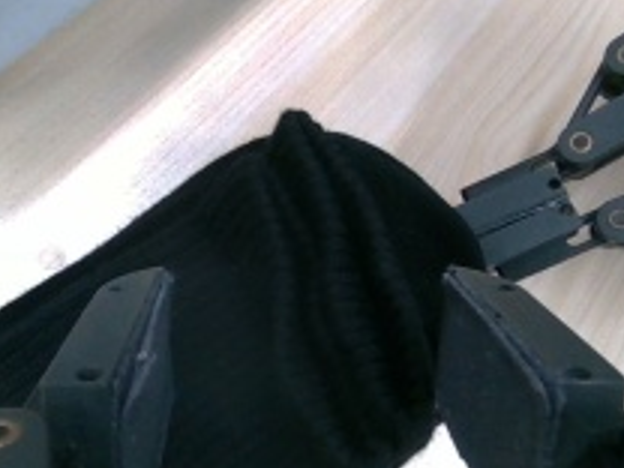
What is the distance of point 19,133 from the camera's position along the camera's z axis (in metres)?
0.152

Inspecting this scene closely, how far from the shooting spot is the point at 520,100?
22.4 cm

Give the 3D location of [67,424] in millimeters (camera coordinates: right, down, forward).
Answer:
(-26, 21, 67)

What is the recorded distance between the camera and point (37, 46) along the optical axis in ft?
0.526

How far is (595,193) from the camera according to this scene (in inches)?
8.79

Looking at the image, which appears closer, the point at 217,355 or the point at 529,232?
the point at 217,355

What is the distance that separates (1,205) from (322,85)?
0.314ft

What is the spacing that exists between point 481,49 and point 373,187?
11.3 centimetres

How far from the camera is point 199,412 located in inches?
4.50

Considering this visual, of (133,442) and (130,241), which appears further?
(130,241)

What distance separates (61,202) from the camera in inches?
5.97

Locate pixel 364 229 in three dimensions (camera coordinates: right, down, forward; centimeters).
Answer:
(0.9, -0.1, 12.6)

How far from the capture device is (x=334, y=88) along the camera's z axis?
0.195 m

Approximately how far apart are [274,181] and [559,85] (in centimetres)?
13.9

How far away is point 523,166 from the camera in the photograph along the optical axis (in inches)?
6.58

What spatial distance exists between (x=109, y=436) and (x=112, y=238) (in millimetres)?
92

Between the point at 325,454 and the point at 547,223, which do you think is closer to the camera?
the point at 325,454
